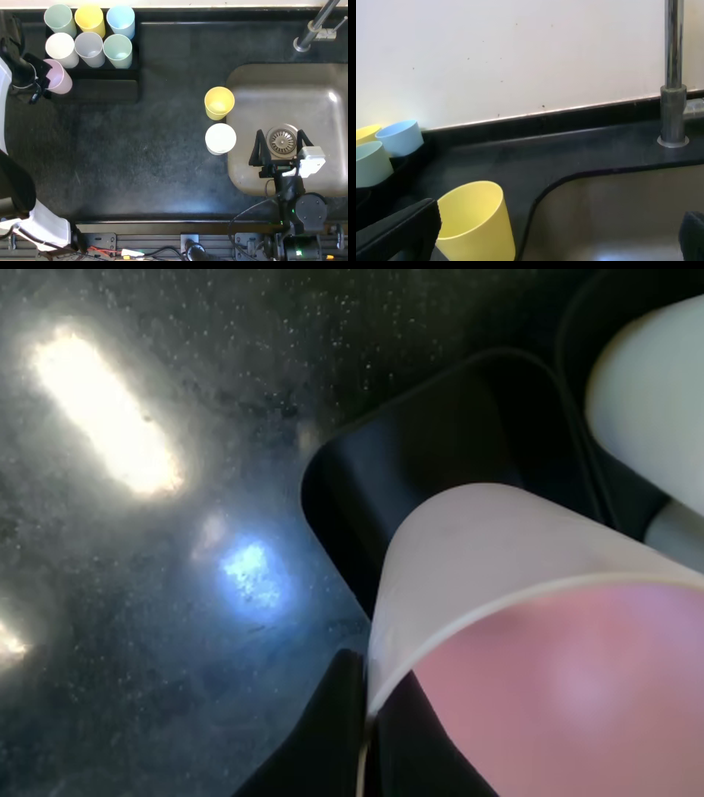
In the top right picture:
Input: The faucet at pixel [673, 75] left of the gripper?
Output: No.
